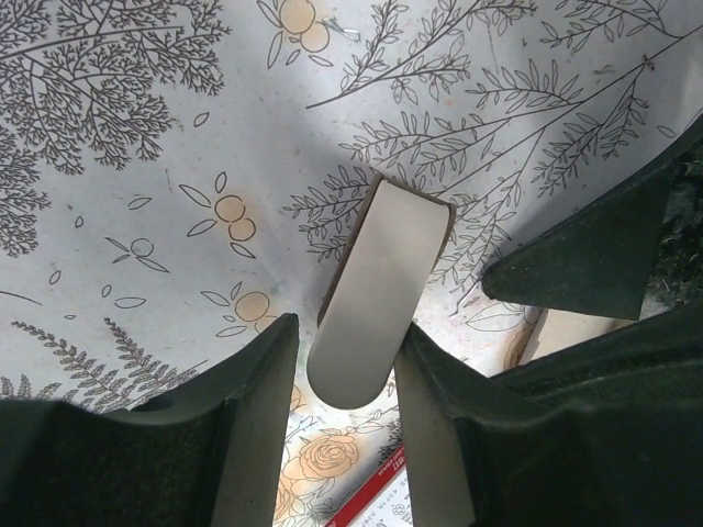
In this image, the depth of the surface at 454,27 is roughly 13 cm.
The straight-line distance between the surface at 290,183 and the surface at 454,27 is 7 cm.
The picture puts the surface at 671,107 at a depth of 15 cm.
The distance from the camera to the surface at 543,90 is 14 cm.
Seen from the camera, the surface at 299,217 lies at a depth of 14 cm.
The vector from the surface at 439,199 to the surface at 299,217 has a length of 5 cm.
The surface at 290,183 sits 14 cm from the camera.
